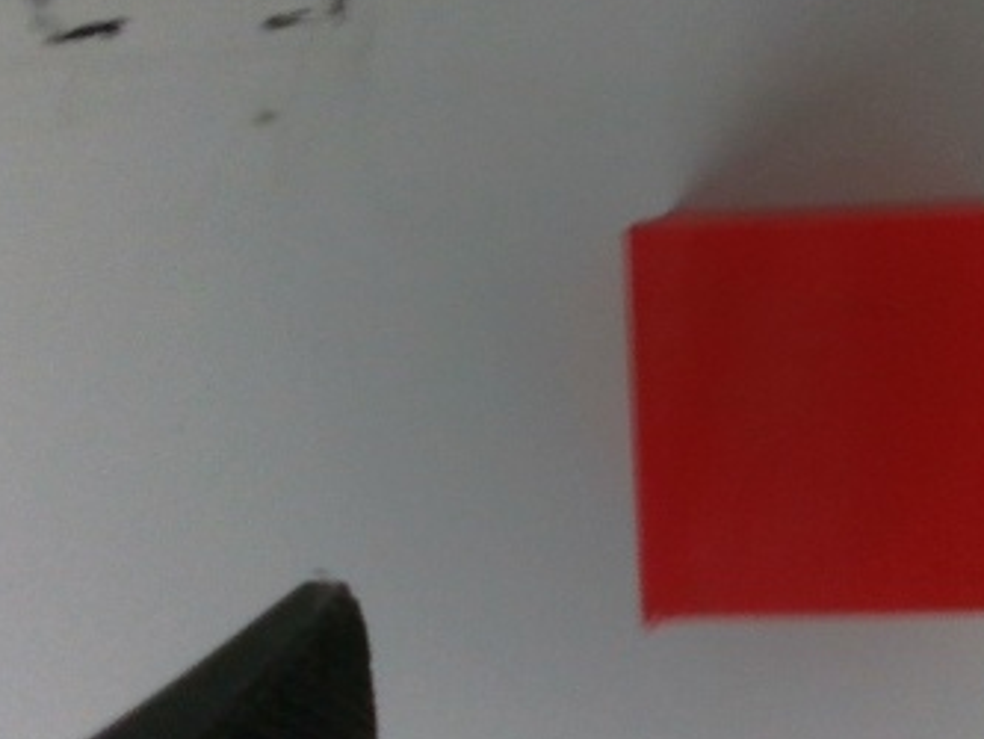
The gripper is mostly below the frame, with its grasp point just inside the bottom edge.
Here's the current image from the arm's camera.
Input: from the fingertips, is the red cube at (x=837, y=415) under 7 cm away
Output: yes
